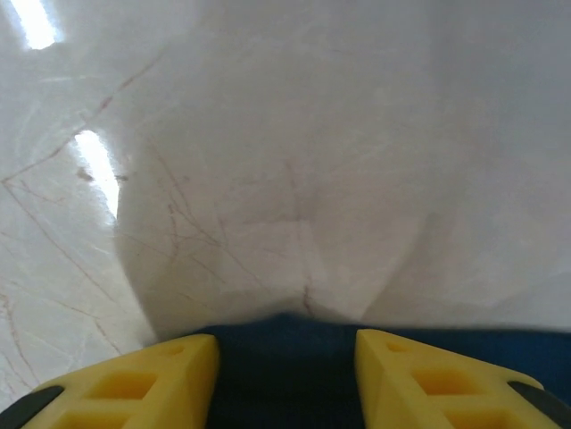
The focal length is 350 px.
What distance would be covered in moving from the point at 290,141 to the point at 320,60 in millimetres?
14

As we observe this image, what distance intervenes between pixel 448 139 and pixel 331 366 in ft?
0.205

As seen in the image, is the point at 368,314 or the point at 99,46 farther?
the point at 368,314

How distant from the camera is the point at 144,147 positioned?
0.060 metres

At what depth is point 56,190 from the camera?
6.4cm

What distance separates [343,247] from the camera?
75 millimetres

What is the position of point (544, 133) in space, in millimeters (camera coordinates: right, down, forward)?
(48, -15, 63)

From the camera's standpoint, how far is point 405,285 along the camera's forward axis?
8.3cm

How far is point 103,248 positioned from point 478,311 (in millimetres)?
92

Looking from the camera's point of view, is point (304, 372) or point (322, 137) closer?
point (322, 137)

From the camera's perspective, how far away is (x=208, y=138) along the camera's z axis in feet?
0.197

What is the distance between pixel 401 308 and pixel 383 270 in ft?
0.050

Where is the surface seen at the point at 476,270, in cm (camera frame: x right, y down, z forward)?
(4.6, 1.3, 8.2)

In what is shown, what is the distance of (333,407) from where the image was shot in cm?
9.6

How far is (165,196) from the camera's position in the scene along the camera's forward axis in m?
0.066

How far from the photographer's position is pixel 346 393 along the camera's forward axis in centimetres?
9.5

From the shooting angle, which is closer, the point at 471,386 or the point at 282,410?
the point at 471,386

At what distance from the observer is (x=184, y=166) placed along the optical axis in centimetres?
6.3

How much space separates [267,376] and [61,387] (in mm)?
48

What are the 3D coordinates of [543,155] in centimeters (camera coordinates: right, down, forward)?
(5.0, -1.1, 6.5)

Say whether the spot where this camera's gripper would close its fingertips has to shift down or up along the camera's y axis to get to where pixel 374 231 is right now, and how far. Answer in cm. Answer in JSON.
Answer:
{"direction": "up", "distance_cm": 3.2}

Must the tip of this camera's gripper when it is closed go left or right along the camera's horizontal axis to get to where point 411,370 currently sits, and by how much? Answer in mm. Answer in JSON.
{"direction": "right", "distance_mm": 25}

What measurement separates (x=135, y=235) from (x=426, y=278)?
0.066 metres

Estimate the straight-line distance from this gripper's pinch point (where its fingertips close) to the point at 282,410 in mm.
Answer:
19

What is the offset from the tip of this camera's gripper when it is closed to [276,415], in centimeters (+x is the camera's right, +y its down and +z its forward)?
(-0.2, 1.9, 0.3)
